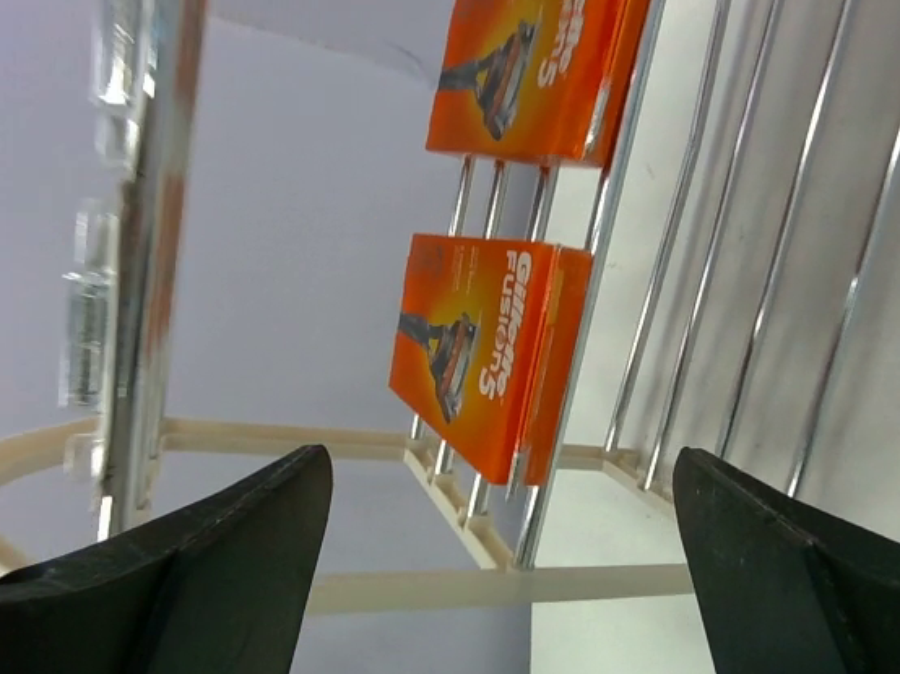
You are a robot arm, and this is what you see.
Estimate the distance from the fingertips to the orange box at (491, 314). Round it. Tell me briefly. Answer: Around 14 centimetres, I'd say.
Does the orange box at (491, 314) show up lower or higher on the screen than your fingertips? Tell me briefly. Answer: In the camera image, the orange box at (491, 314) appears higher than the fingertips.
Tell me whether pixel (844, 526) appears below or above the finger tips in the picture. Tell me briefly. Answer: In the picture, pixel (844, 526) is below the finger tips.
